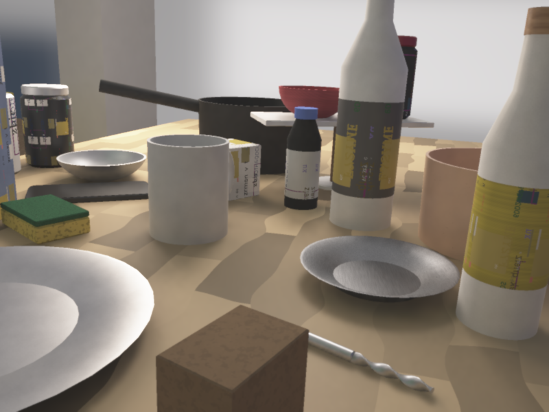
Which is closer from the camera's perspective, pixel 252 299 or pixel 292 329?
pixel 292 329

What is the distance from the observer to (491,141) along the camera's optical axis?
35.6 centimetres

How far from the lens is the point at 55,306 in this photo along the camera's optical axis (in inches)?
15.05

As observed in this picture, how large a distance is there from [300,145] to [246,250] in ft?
0.61

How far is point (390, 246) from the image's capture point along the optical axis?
1.673ft

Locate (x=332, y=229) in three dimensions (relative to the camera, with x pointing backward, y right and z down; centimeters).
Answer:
(-60.0, 6.9, 2.7)

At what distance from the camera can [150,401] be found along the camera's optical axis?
289 mm

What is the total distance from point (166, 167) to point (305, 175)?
8.28 inches

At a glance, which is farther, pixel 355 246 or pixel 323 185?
pixel 323 185

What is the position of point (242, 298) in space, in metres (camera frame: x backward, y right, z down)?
(-0.418, -0.026, 0.076)

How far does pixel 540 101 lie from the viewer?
336 mm

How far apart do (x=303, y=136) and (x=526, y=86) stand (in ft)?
1.09

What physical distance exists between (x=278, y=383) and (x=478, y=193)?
0.22 metres

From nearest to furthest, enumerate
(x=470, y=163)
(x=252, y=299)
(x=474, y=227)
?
(x=474, y=227)
(x=252, y=299)
(x=470, y=163)

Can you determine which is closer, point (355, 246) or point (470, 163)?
point (355, 246)

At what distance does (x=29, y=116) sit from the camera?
31.92 inches

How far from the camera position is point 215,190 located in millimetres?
528

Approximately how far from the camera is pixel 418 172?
0.94 metres

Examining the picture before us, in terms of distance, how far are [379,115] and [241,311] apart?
0.36 m

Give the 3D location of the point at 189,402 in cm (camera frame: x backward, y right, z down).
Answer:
(-21.8, -3.7, 8.4)

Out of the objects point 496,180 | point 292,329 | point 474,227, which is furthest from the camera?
point 474,227

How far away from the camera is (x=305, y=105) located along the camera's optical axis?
0.72 m

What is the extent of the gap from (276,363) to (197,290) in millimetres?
209
